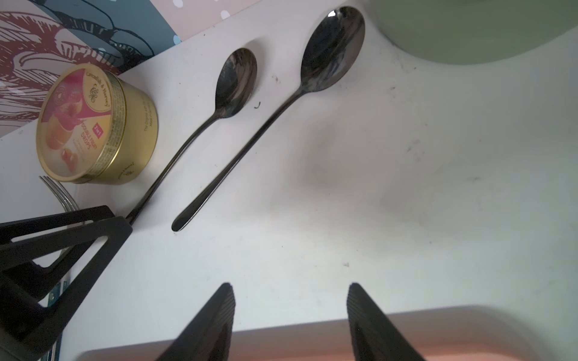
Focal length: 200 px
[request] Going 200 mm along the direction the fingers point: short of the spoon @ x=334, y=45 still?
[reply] nope
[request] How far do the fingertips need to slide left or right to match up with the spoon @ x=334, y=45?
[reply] 31 mm to the right
